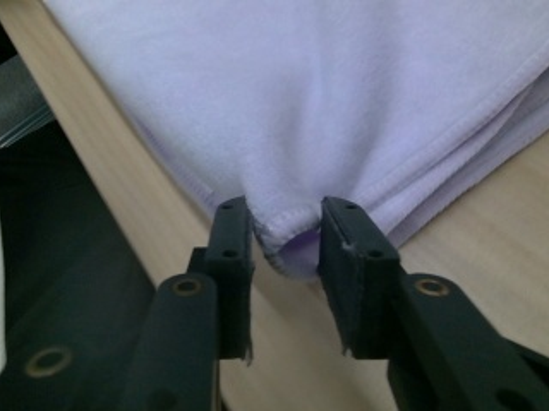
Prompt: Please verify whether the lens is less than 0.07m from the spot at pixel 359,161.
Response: No

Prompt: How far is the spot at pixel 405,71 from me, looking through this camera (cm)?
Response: About 16.7cm

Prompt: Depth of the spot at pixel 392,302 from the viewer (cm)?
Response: About 7.5cm

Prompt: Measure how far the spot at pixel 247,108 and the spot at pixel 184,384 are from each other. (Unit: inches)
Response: About 5.2in

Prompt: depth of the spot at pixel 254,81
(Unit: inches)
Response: About 6.8in

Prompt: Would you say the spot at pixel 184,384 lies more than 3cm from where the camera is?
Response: Yes

